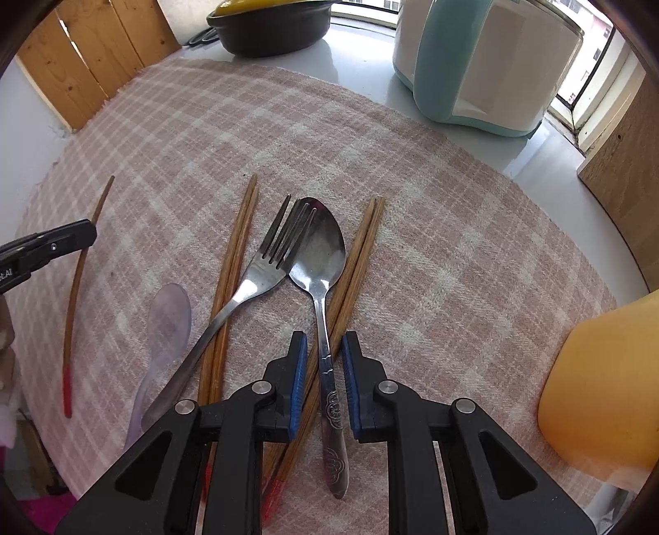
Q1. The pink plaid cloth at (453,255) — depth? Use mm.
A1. 137mm.

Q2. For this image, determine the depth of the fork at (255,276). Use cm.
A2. 13.7cm.

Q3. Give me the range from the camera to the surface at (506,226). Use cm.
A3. 14.2cm.

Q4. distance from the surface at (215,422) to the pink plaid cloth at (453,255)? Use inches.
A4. 5.7in.

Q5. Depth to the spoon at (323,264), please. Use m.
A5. 0.137m.

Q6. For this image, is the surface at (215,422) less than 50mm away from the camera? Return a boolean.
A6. False

